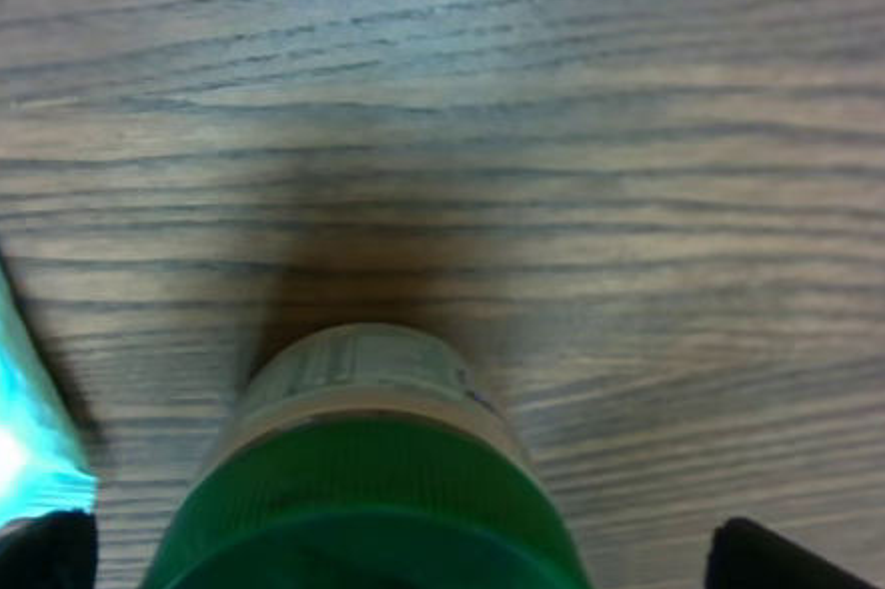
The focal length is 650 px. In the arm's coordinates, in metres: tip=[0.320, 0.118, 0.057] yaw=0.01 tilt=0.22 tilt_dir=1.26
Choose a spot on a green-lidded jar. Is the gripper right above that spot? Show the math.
Green-lidded jar: at (367, 551)
Going straight down, the gripper lands at: (386, 395)
Offset right in the picture ≈ -0.005 m
Offset up in the picture ≈ 0.014 m (measured in the arm's xy plane; from this camera angle, the point appears below the landing spot)
Picture right, in the arm's axes = (cos(yaw), sin(yaw)) = (cos(0.01), sin(0.01)) = (1.000, 0.010)
Picture up, in the arm's axes = (-sin(yaw), cos(yaw)) = (-0.010, 1.000)
Move = offset right * picture right + offset up * picture up = -0.005 * (1.000, 0.010) + 0.014 * (-0.010, 1.000) = (-0.005, 0.014) m
New position = tip + move = (0.320, 0.118) + (-0.005, 0.014) = (0.315, 0.132) m
Distance to move = sqrt((-0.005)^2 + 0.014^2) = 0.015 m
Lined up (within 0.02 m)? 0.015 < 0.02, so yes
